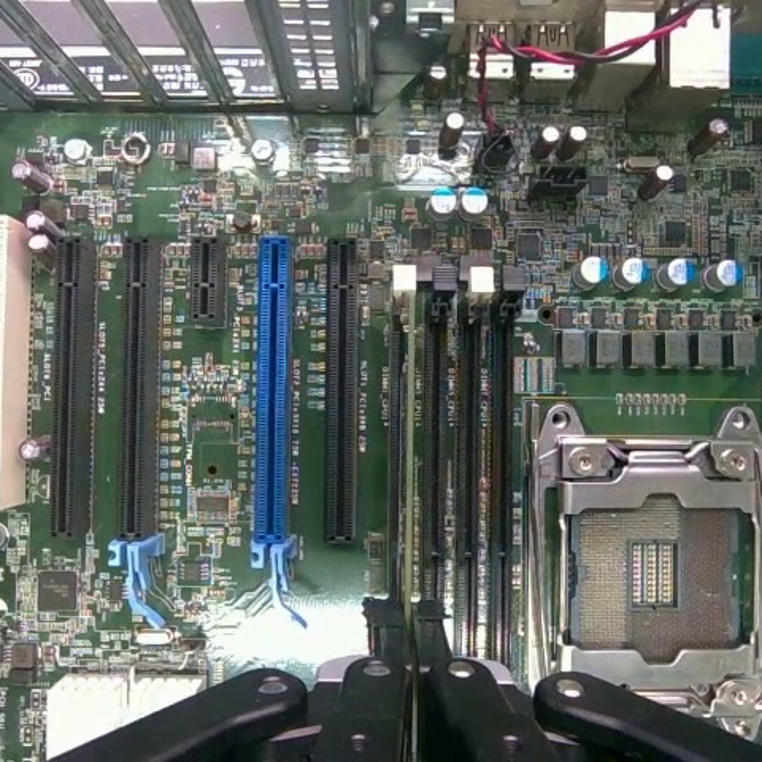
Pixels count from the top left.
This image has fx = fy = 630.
Input: Please report the distance between the lens and the empty CPU socket.
Output: Around 0.188 m.
Input: Determine the physical width of the empty CPU socket.
Output: Around 0.045 m.
